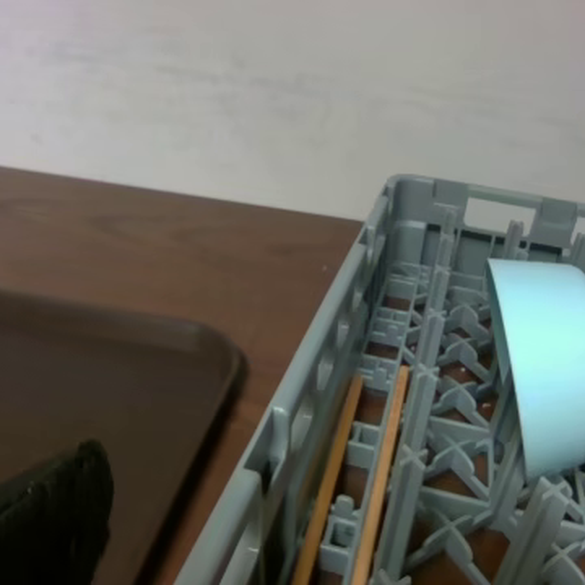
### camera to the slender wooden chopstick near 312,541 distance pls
approximately 24.3 centimeters

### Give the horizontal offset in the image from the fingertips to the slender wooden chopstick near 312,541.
left by 2.0 centimeters

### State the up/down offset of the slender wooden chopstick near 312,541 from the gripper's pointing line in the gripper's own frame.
down by 13.6 centimeters

